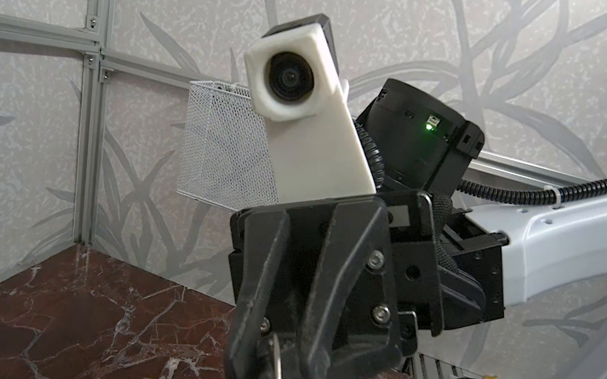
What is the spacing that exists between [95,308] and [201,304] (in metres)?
0.18

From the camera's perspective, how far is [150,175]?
29.07 inches

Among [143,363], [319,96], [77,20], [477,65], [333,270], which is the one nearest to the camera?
[333,270]

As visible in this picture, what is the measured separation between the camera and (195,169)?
655 mm

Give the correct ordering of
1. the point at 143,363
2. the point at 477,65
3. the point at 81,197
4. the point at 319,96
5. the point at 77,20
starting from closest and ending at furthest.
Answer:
the point at 319,96
the point at 143,363
the point at 477,65
the point at 77,20
the point at 81,197

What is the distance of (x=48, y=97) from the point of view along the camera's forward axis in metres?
0.62

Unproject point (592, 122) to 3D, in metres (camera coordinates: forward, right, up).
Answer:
(0.578, 0.434, 0.095)

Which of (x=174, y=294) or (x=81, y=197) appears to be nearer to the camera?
(x=174, y=294)

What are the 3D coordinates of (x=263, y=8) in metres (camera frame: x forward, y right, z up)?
(0.627, -0.073, 0.295)

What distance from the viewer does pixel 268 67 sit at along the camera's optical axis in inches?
6.20

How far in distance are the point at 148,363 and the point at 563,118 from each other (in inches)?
28.11

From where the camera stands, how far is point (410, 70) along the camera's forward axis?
608 mm

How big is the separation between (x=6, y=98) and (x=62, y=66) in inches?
4.59

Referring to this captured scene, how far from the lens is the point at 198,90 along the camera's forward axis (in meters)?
0.60

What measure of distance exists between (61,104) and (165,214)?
0.28m

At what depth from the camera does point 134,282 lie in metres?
0.67

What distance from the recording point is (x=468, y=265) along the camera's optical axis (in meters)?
0.25

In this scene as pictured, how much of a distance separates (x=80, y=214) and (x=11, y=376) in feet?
1.25

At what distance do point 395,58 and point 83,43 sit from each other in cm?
55.5

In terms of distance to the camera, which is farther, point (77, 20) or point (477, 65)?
point (77, 20)

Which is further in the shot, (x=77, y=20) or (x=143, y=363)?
(x=77, y=20)

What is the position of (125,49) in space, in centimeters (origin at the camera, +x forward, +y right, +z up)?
(68.6, -35.2, 25.7)

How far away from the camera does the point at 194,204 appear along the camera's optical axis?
2.411ft
